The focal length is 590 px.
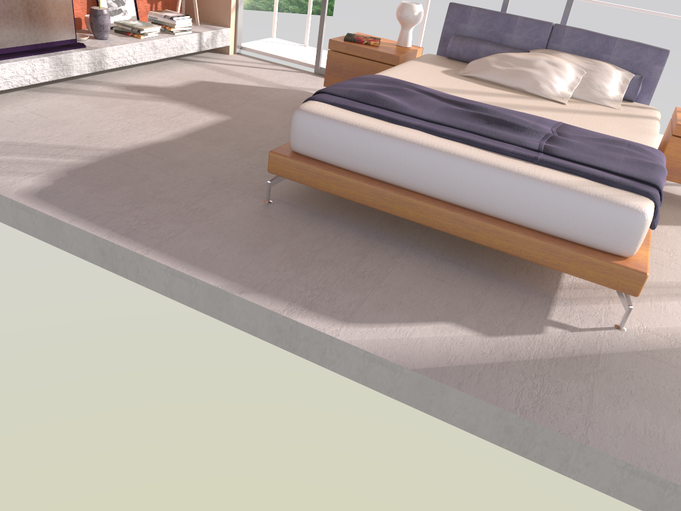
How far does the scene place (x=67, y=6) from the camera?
4431 mm

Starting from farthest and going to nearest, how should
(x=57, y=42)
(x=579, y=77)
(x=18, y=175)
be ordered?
(x=57, y=42) → (x=579, y=77) → (x=18, y=175)

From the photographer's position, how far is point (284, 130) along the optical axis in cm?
445

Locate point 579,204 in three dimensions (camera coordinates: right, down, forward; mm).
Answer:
(1065, -227, 2627)

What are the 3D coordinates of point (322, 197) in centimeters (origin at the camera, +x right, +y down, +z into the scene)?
(-11, -35, 352)

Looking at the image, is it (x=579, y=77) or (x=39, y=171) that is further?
(x=579, y=77)

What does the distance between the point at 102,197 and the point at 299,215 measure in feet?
3.45

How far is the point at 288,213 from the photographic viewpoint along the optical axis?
3.28 m

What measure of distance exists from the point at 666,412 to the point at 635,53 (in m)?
3.04

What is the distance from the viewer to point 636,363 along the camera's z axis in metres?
2.52

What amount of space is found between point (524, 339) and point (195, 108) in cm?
319

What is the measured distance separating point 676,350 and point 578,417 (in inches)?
31.3

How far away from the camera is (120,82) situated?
4.90 meters

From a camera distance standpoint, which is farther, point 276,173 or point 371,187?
point 276,173

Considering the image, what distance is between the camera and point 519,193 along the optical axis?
8.93 ft

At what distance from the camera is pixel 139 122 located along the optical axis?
4180 mm

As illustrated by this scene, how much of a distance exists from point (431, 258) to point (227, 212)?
1.12 meters

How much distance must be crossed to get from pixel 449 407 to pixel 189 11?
17.9 feet

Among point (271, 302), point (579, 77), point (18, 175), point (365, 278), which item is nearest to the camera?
point (271, 302)

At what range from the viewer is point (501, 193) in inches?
109

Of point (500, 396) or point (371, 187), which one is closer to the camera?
point (500, 396)

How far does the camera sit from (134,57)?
16.6 feet

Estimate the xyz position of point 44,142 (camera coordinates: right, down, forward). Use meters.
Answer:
(-1.83, -0.70, 3.65)
